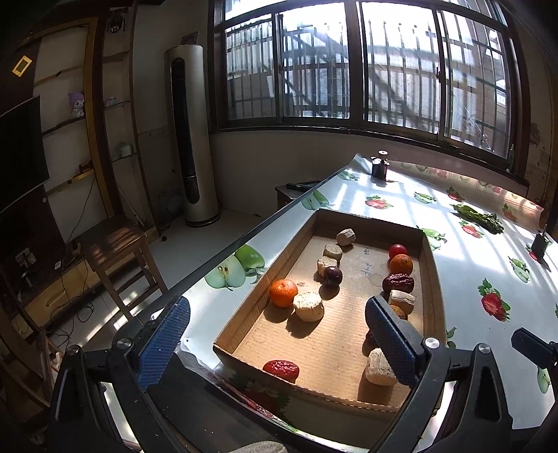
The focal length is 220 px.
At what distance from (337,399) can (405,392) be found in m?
0.086

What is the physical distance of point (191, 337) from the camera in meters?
0.199

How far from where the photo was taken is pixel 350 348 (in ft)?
0.615

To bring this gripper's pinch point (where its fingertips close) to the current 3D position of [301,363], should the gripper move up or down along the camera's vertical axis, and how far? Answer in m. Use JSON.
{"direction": "down", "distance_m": 0.090}

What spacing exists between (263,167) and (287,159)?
0.806 feet

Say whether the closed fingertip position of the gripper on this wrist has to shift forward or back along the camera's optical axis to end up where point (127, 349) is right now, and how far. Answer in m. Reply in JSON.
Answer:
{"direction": "back", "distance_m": 0.074}

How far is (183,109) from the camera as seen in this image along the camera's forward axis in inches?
55.80

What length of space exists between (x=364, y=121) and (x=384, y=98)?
0.793ft

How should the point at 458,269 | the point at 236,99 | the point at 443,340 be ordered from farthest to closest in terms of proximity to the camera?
the point at 236,99
the point at 458,269
the point at 443,340

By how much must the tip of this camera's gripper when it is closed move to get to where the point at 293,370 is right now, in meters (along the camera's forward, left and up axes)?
(0.028, -0.014, -0.083)

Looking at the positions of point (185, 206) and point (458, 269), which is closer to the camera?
point (458, 269)

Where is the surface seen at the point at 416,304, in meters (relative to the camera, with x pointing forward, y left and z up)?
(0.224, -0.179, -0.090)

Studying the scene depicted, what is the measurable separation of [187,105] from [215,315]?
1.786 m

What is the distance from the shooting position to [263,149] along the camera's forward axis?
5.467ft

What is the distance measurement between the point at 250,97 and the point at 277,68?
0.421m

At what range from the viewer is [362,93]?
46.77 inches

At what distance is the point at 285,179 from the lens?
1705 mm

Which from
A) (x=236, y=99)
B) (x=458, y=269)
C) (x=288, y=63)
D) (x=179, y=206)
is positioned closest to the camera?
(x=458, y=269)

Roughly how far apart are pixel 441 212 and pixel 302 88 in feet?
4.792

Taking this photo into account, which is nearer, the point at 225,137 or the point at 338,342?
the point at 338,342

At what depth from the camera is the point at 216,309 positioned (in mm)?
236

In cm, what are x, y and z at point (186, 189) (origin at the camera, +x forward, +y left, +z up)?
(179.2, 83.5, 40.8)

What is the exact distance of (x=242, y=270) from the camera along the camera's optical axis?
289 millimetres

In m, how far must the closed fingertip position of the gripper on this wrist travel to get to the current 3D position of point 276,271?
0.133

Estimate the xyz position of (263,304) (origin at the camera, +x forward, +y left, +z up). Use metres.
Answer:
(0.238, 0.017, -0.080)

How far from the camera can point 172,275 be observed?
1410mm
